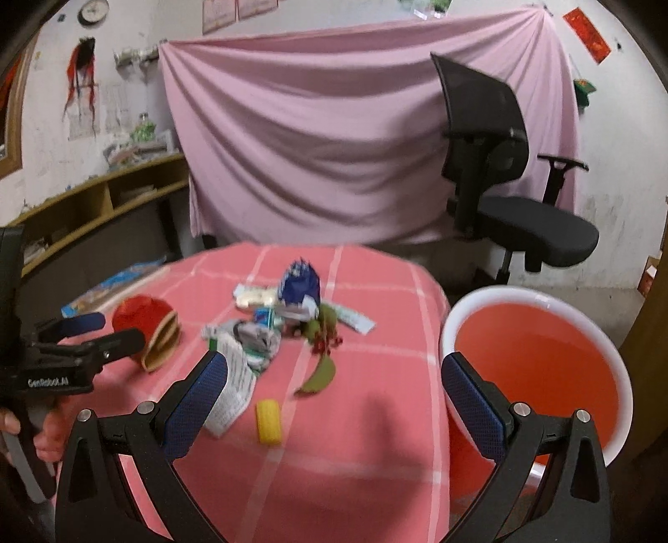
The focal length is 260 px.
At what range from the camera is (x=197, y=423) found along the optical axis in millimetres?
73

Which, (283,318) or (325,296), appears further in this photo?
(325,296)

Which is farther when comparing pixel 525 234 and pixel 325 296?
pixel 525 234

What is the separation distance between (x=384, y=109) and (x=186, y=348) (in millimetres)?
974

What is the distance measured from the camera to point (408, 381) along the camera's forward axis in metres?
0.18

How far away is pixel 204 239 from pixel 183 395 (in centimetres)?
130.2

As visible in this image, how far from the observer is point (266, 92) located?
807 millimetres

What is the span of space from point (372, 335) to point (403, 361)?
0.129 feet

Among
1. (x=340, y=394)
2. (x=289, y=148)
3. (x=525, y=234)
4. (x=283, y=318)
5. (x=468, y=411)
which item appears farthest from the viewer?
(x=289, y=148)

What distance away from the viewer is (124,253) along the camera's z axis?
96.4 cm

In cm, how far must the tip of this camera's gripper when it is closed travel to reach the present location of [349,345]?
8.5

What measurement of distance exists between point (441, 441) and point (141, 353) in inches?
9.02

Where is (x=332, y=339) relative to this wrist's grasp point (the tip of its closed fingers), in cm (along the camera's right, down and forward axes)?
(-0.1, 1.4, 7.9)

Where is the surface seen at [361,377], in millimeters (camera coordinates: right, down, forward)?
(22, 74, 181)

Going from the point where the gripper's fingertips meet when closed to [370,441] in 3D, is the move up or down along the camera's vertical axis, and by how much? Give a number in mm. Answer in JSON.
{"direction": "down", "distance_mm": 65}

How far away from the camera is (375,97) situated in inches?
30.94

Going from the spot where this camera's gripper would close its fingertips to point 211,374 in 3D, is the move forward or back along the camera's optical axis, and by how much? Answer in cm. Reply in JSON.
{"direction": "back", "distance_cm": 3.8}

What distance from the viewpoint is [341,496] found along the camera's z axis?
4.12 inches

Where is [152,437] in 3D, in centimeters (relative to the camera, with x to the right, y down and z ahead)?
(-5.0, 4.4, 4.8)

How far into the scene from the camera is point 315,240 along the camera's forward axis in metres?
1.06

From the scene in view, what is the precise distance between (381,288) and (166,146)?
3.964ft

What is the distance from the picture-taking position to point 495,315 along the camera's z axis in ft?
0.94

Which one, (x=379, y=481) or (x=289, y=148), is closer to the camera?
(x=379, y=481)

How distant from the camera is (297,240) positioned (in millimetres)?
1070

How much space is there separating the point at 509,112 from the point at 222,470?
45.10 inches

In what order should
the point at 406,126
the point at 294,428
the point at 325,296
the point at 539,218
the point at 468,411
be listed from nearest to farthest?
1. the point at 468,411
2. the point at 294,428
3. the point at 325,296
4. the point at 539,218
5. the point at 406,126

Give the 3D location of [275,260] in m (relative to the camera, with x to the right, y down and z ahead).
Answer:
(-0.077, -0.025, 0.347)
